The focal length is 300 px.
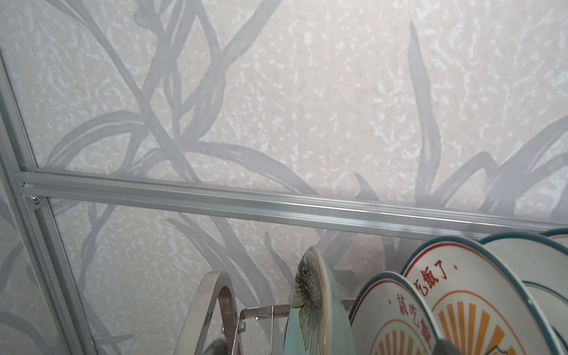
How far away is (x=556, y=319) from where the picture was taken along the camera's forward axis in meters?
0.175

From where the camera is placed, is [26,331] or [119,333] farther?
[119,333]

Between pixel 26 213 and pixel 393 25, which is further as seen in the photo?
pixel 26 213

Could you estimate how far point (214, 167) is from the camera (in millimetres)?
449

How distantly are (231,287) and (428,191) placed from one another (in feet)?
0.838

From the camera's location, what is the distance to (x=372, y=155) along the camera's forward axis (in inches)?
14.73

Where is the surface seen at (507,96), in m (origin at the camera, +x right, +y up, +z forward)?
(0.246, 0.083, 0.304)

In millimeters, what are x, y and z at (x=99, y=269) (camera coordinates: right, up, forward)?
(-316, -151, 588)

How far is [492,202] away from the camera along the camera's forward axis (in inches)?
13.58

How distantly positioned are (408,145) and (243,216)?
0.229 m

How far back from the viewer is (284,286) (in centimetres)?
48.5

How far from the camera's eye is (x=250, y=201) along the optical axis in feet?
1.365

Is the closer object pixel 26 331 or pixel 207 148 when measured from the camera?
pixel 207 148

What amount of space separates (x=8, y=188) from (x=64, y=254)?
13.3 cm

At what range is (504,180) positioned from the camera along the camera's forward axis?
1.092ft

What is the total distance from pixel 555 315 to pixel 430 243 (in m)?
0.087

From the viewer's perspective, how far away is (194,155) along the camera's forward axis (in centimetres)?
45.3
